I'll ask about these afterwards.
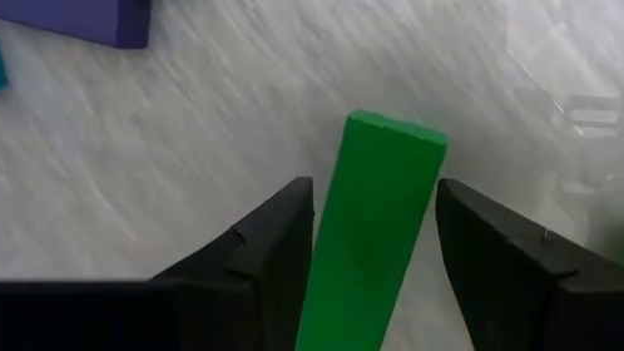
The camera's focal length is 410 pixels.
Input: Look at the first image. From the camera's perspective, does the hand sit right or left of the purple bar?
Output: right
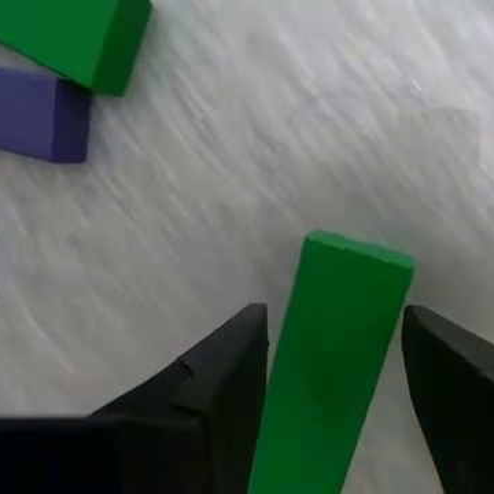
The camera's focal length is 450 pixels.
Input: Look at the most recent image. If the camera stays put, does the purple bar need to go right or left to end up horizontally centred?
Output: right
